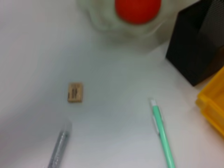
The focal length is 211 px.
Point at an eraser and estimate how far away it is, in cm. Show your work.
Location: (76, 92)
Endpoints: (75, 102), (75, 82)
Apparent span = 102 - 82 = 20 px
Real span: about 3.3 cm
Distance = focal length * real span / apparent span = 211 * 3.3 / 20 = 34.8 cm
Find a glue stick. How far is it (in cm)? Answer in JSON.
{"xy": [59, 145], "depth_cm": 31.4}
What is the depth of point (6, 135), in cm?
32.8
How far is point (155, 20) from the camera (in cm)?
40.4
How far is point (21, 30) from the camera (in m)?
0.417
